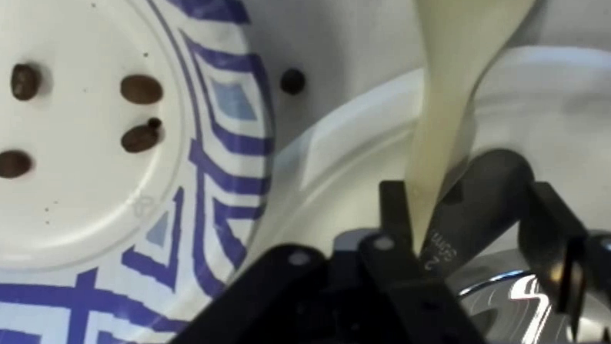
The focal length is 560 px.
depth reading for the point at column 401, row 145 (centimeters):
16.6
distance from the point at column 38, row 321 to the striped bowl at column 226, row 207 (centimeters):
6.8
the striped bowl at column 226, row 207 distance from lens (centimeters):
14.7
